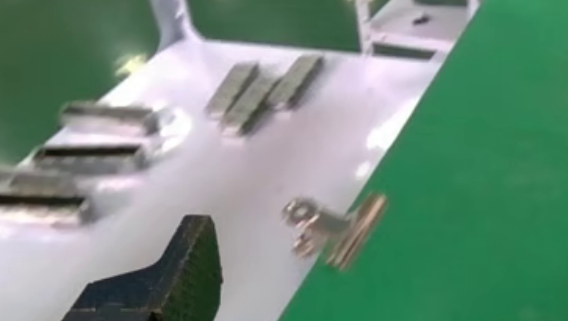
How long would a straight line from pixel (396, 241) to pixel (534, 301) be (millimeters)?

100 millimeters

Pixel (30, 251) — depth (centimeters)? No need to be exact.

71 centimeters

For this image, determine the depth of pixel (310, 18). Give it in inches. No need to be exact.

101 inches

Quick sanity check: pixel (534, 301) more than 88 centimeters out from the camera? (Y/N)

N

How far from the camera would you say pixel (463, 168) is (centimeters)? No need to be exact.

50 centimeters

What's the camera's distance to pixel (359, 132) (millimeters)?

770 millimeters

